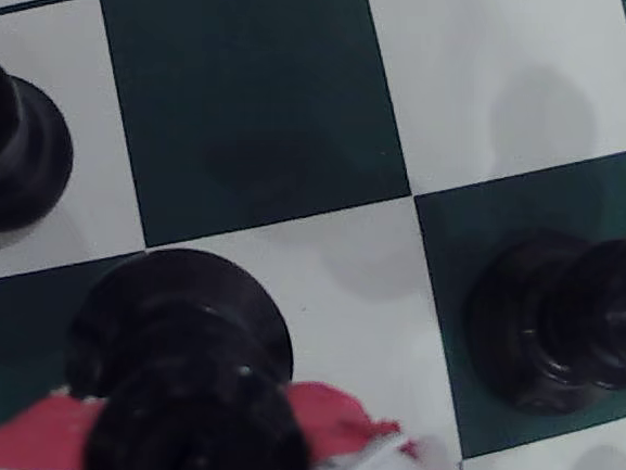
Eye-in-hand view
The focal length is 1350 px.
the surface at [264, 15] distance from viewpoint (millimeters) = 186
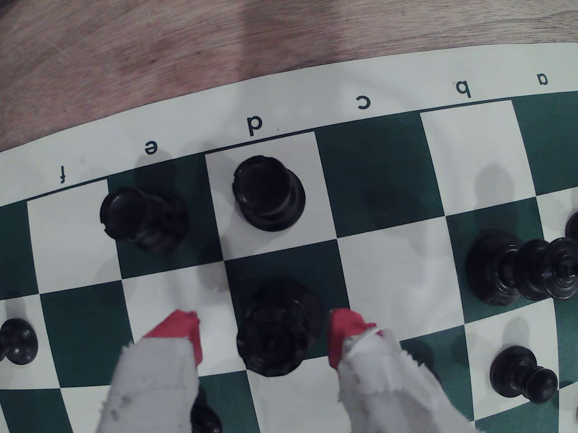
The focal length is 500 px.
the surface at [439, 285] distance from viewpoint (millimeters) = 156
